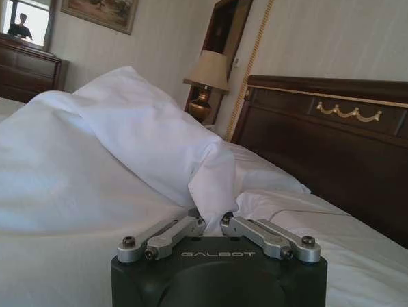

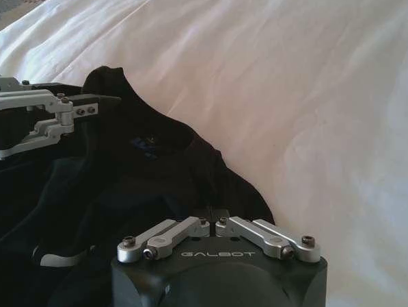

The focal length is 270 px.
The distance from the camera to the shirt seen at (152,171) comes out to 24.4 centimeters.
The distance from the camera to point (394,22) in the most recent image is 33.3 centimeters.
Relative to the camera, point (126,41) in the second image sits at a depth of 38.9 centimeters.
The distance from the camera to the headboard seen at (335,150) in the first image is 118.1 centimeters.
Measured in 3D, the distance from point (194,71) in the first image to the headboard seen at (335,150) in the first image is 148.1 centimeters.
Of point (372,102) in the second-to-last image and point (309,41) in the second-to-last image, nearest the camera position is point (372,102) in the second-to-last image.
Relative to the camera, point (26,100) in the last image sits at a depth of 19.7 centimeters.
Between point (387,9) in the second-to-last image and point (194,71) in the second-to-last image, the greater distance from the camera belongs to point (194,71) in the second-to-last image.
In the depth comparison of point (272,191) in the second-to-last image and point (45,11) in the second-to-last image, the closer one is point (272,191) in the second-to-last image.
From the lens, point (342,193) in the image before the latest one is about 111.2 centimeters away.
